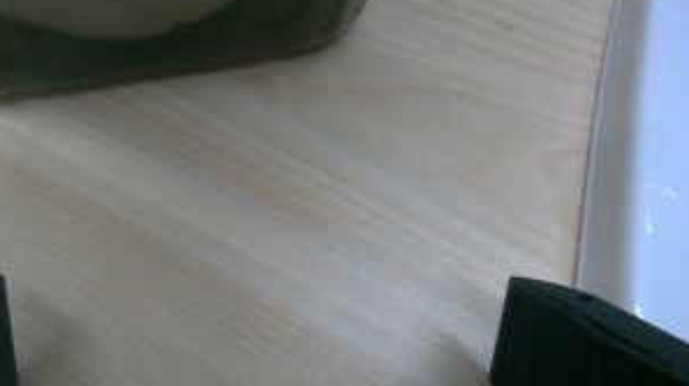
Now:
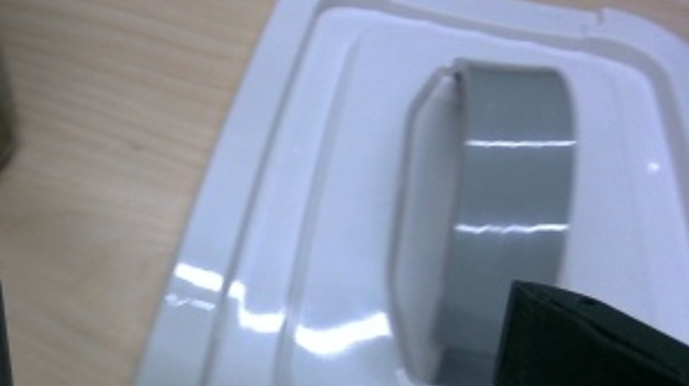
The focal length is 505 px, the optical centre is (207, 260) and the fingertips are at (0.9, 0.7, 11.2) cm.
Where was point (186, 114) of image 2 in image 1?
out of view
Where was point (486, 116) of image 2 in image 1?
out of view
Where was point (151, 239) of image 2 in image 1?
[551, 132]
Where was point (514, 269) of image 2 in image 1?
out of view
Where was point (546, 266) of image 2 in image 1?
out of view
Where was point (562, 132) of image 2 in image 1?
out of view
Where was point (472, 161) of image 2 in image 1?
out of view
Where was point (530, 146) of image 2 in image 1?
out of view
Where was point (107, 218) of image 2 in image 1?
[487, 102]
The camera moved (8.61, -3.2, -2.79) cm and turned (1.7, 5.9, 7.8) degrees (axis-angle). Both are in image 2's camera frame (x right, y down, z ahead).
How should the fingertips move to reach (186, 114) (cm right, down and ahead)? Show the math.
In image 1: out of view, so can't triangulate
Estimated depth ≈ 18.9 cm
Right of the camera = (x - centre x) * depth / focal length = (186 - 207) * 18.9 / 505 = -0.8 cm
Down from the camera = (y - centre y) * depth / focal length = (114 - 260) * 18.9 / 505 = -5.5 cm
From the fingertips = (right, down, depth) - fingertips = (-0.8, -5.5, 18.9) - (0.9, 0.7, 11.2) = (-1.7, -6.2, 7.7) cm
If I closed now, would that point be between the fingertips? no
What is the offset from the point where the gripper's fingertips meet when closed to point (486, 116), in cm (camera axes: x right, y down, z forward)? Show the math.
In image 1: out of view, so can't triangulate
Estimated depth ≈ 13.1 cm
Right of the camera = (x - centre x) * depth / focal length = (486 - 207) * 13.1 / 505 = 7.2 cm
Down from the camera = (y - centre y) * depth / focal length = (116 - 260) * 13.1 / 505 = -3.7 cm
From the fingertips = (right, down, depth) - fingertips = (7.2, -3.7, 13.1) - (0.9, 0.7, 11.2) = (6.3, -4.4, 1.9) cm
If I closed now, would that point be between the fingertips? no
